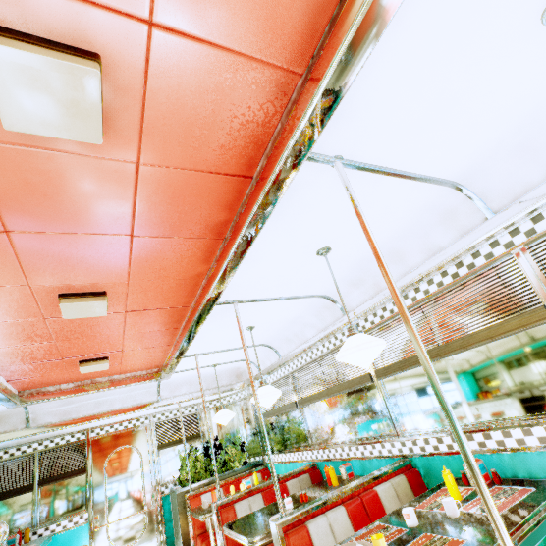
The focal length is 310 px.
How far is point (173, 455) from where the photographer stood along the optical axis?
22.0 ft

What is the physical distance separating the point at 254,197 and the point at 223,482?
603 centimetres

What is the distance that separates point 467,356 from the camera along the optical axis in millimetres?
2751

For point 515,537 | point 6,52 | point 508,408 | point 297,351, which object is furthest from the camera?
point 297,351

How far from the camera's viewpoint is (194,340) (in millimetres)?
4328

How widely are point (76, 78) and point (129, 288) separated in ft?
6.39

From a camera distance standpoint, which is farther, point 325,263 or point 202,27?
point 325,263

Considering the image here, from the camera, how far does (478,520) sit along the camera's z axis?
191 cm

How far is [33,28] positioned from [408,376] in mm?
3720

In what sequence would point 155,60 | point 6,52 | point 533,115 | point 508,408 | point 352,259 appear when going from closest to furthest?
point 6,52 → point 155,60 → point 533,115 → point 508,408 → point 352,259

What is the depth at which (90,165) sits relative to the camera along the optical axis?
65.6 inches

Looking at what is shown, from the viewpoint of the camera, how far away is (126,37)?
47.9 inches

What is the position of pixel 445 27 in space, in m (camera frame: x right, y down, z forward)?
(0.74, -1.04, 1.35)

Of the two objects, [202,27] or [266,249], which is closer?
[202,27]

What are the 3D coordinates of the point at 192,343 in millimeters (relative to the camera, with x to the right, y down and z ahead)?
(-1116, 994, 4426)

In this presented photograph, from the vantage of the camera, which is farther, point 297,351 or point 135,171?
point 297,351

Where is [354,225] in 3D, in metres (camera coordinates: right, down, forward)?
(0.69, -0.40, 2.64)

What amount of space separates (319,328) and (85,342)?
296cm

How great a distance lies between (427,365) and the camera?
4.42ft

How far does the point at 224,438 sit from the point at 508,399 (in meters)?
6.28

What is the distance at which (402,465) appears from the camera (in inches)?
125

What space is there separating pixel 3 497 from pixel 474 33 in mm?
8368

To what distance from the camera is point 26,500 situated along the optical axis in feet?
18.2
